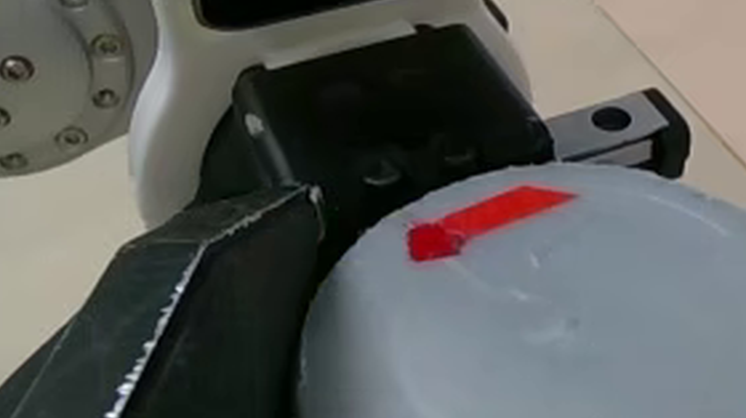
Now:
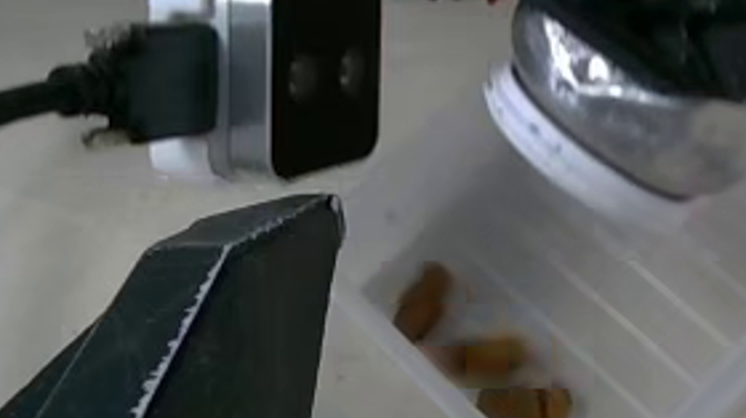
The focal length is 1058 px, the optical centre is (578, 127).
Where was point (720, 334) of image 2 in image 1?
out of view
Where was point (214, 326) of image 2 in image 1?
on the gripper
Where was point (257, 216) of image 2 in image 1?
on the gripper
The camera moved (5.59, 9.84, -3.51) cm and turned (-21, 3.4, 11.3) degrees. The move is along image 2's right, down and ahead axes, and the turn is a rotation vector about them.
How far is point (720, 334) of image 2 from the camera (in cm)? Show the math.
Same point in image 1: out of view, so can't triangulate
Depth ≈ 26.3 cm
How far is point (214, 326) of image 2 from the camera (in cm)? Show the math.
Same point in image 1: it moves with the camera, so can't triangulate
Depth ≈ 7.2 cm
